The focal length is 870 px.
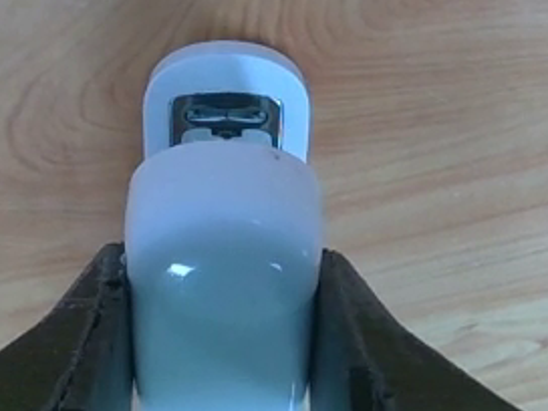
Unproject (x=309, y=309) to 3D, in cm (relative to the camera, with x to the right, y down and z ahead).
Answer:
(0.5, 1.5, 12.7)

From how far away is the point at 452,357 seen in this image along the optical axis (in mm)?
199

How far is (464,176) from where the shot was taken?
0.568 ft

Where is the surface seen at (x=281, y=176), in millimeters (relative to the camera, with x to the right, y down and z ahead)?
(1, -4, 124)

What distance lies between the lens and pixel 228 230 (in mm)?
117

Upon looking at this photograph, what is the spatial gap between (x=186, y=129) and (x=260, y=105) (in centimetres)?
1.3

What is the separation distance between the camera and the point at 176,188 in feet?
0.393

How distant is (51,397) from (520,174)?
0.116m

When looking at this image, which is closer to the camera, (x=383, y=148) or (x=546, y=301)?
(x=383, y=148)

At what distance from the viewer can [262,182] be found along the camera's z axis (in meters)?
0.121

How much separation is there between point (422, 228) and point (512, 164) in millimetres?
22

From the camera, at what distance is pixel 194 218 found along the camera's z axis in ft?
0.384

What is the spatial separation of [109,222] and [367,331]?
0.277 feet

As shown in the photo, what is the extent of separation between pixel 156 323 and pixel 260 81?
48 mm

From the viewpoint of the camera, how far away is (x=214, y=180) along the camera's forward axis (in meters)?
0.120

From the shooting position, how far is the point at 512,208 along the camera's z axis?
0.178 meters

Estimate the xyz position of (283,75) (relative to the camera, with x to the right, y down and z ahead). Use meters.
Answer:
(0.001, -0.023, 0.150)

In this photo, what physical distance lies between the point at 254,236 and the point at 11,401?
0.144 ft

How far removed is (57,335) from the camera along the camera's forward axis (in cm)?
10.2
